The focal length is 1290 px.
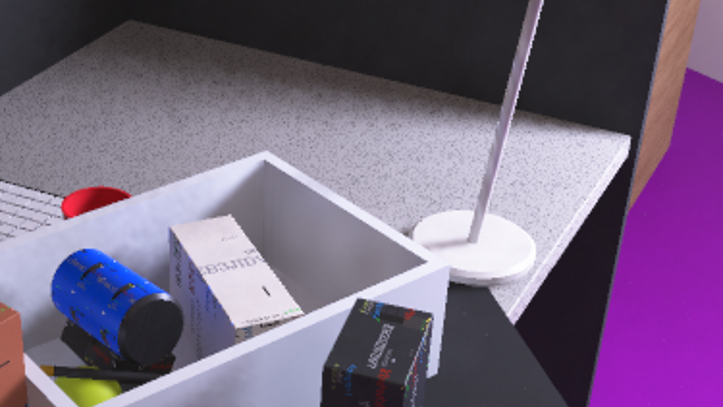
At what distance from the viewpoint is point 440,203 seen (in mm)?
1483

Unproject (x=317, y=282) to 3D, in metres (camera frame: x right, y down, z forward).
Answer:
(-0.044, 0.079, 1.289)

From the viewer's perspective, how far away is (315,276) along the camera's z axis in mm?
1288

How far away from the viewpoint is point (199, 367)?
0.994 metres

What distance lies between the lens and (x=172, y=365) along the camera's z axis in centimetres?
115.3

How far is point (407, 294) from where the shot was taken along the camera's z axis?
112.5cm

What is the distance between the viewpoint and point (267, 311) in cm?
109.7

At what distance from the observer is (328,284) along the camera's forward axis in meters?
1.274

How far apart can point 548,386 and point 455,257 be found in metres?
0.198

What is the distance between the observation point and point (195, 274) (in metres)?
1.154

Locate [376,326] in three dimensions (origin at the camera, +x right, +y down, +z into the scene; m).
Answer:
(0.011, 0.094, 0.996)

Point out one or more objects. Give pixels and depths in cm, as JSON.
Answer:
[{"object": "can", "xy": [118, 307], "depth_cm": 104.8}]
